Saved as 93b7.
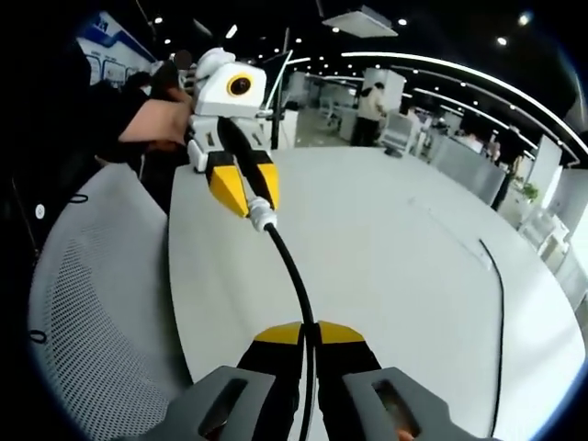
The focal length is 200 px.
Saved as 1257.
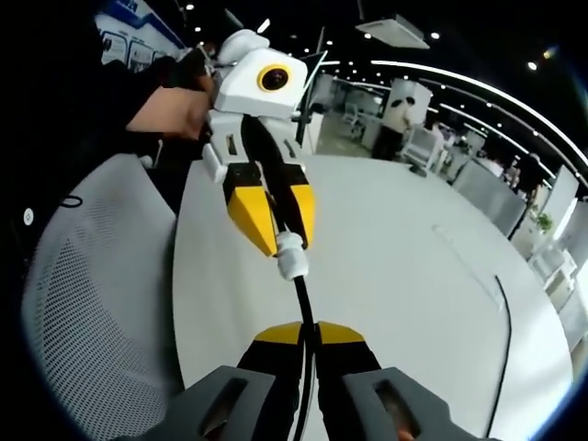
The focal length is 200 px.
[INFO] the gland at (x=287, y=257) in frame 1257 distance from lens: 123 millimetres
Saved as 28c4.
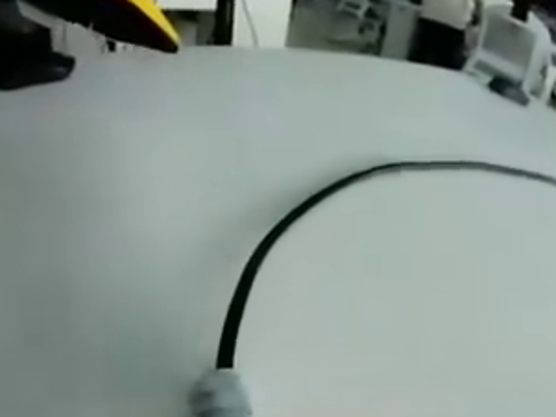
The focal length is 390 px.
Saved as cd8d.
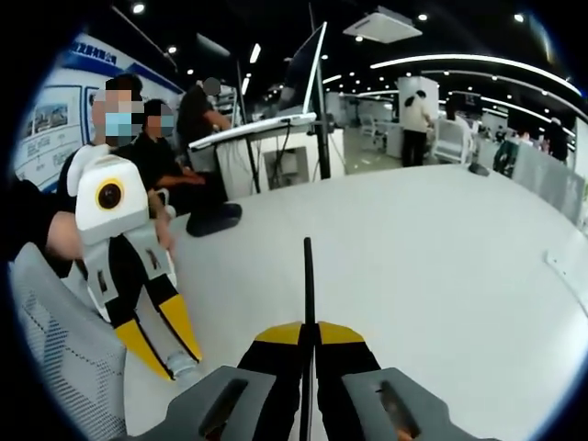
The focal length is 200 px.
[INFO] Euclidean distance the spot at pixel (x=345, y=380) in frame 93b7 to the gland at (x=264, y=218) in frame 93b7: 123 millimetres
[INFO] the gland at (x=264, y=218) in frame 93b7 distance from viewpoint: 149 millimetres
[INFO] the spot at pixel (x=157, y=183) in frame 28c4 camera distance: 237 millimetres
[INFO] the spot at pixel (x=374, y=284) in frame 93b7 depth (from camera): 266 millimetres
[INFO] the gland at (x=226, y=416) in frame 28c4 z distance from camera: 103 millimetres
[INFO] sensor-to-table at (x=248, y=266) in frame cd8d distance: 213 millimetres
